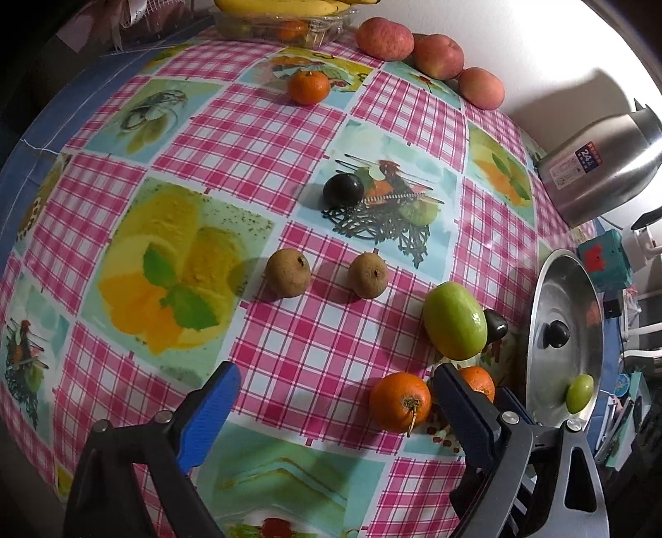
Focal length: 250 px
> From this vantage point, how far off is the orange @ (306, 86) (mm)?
160 mm.
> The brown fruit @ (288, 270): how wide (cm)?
2.4 cm.
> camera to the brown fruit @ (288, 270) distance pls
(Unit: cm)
12.9 cm.
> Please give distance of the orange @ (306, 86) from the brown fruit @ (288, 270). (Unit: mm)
162 mm.
